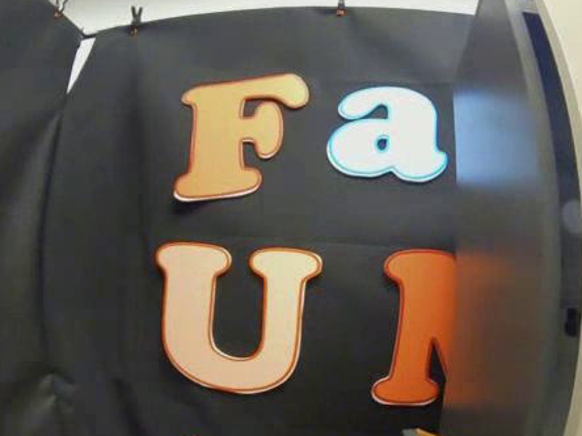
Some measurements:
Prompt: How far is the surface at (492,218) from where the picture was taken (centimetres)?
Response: Approximately 43.2 cm.

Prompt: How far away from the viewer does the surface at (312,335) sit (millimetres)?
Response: Somewhere near 727 mm.

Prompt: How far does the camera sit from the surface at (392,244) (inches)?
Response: I'd estimate 29.4 in.

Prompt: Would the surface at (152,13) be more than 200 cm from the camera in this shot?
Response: No.

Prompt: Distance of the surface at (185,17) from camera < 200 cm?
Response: Yes.

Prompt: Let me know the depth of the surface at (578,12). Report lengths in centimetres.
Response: 28.0 cm or so.

